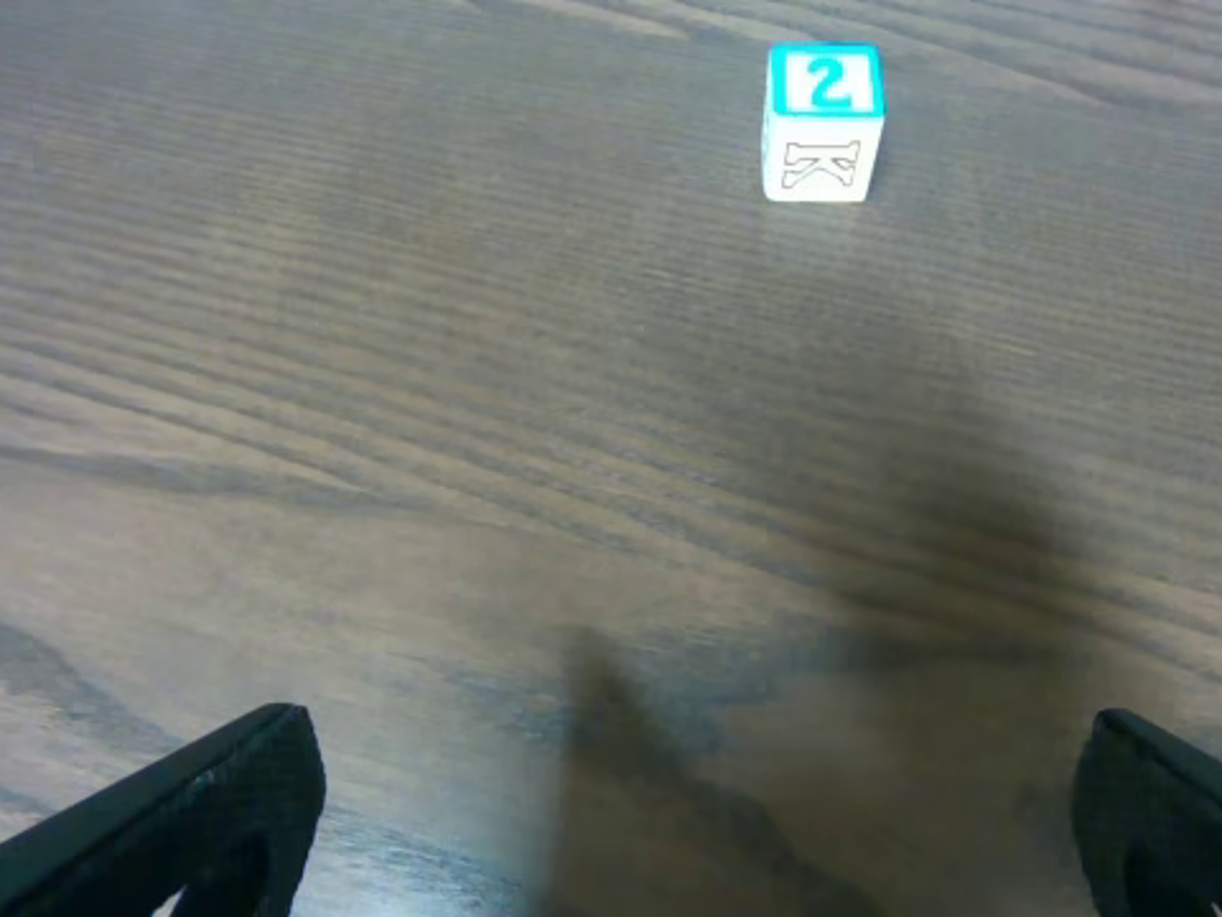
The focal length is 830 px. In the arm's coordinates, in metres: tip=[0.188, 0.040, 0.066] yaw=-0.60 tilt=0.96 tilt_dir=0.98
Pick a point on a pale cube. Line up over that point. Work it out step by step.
Pale cube: at (823, 77)
Going straight down, the gripper lands at: (687, 817)
Offset right in the picture ~ 0.035 m
Offset up in the picture ~ 0.178 m
Picture right, in the arm's axes = (cos(yaw), sin(yaw)) = (cos(-0.60), sin(-0.60)) = (0.825, -0.565)
Picture up, in the arm's axes = (-sin(yaw), cos(yaw)) = (0.565, 0.825)
Move = offset right * picture right + offset up * picture up = 0.035 * (0.825, -0.565) + 0.178 * (0.565, 0.825) = (0.129, 0.127) m
Target = tip + move = (0.188, 0.040) + (0.129, 0.127) = (0.317, 0.167) m
Distance to move = sqrt(0.129**2 + 0.127**2) = 0.181 m
Lined up before moving (within 0.02 m)? 0.181 >= 0.02, so no
